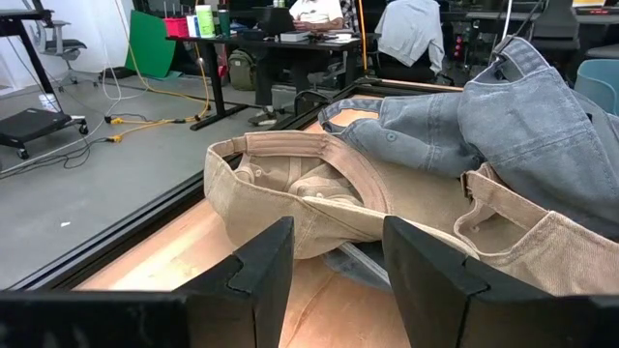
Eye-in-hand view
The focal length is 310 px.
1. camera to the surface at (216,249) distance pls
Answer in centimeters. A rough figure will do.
30 centimeters
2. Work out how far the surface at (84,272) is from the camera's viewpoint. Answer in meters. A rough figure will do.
0.27 meters
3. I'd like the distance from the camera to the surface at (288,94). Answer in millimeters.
3655 millimeters
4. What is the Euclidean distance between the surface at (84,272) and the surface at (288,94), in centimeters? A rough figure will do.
354 centimeters
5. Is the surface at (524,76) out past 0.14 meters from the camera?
yes
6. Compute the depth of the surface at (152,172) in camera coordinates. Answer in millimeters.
2240 millimeters
